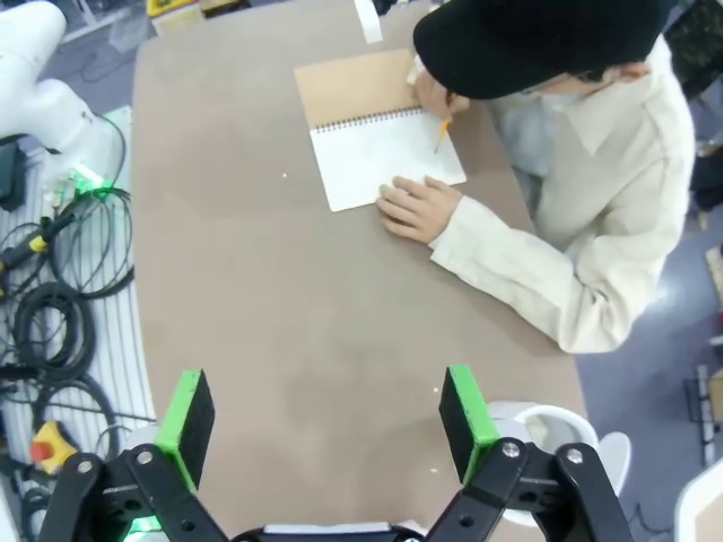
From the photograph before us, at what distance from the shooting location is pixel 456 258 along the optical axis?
52.7 centimetres

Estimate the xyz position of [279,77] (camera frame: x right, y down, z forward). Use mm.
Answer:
(-139, -345, 628)

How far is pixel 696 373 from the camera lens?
1.425 metres

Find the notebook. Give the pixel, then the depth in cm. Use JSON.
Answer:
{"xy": [377, 137], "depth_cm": 60.3}

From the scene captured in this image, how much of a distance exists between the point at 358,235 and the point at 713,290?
2.015m

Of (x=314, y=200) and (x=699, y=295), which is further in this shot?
(x=699, y=295)

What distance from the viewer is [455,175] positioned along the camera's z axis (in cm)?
59.2

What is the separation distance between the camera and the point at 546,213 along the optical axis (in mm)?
614

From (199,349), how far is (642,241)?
1.943ft

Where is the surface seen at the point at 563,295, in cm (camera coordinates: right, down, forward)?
(25.7, 1.8, 48.4)

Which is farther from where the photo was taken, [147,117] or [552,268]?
[147,117]

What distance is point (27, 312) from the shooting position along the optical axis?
2.089 ft

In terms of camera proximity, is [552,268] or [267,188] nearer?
[552,268]

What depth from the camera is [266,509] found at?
1.568 feet

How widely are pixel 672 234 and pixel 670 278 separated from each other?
60.77 inches

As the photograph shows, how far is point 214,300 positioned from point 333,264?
0.173m

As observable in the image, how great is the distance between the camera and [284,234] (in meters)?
0.564

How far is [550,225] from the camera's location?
1.987ft
